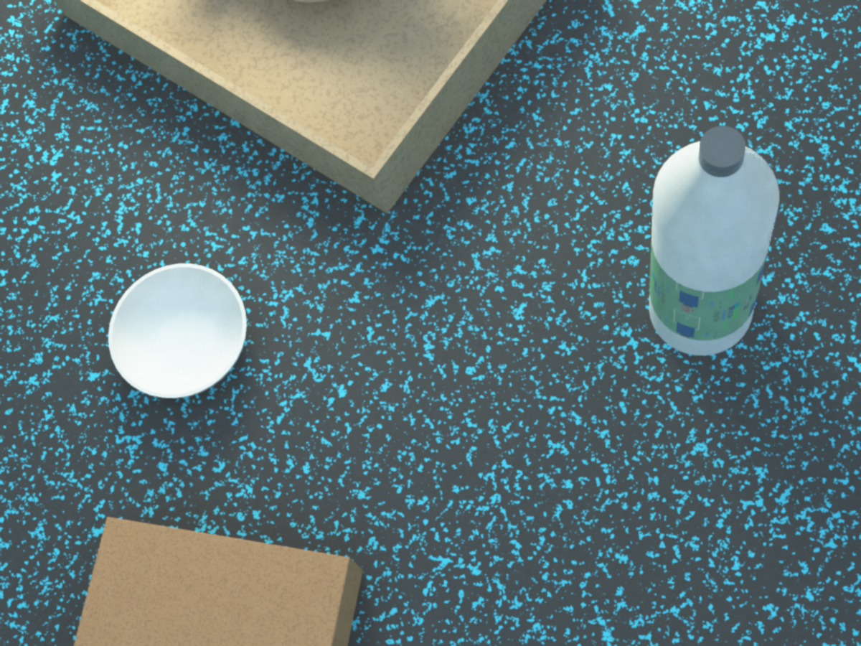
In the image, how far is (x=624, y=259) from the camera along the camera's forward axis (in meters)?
1.26

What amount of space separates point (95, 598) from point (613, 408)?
454 mm

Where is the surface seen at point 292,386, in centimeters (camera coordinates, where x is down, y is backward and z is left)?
(5.6, -126.6, 12.1)

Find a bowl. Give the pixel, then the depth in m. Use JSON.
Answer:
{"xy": [177, 331], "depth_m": 1.293}

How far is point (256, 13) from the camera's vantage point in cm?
139.4

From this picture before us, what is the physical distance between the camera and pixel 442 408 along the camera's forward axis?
124.1cm

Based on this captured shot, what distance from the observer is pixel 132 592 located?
116.1 centimetres

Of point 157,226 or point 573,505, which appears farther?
point 157,226

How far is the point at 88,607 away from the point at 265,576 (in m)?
0.15

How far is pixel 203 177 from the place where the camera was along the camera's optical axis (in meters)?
1.35

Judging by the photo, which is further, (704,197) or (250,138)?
(250,138)

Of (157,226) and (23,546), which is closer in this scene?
(23,546)

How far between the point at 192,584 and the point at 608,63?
59.7cm

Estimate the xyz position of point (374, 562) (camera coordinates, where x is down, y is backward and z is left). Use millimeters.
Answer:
(200, -1205, 46)

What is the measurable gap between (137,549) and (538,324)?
1.272 ft

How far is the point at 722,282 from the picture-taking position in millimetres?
1065

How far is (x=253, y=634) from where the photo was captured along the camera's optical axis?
44.76 inches

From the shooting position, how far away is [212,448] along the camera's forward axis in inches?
49.46
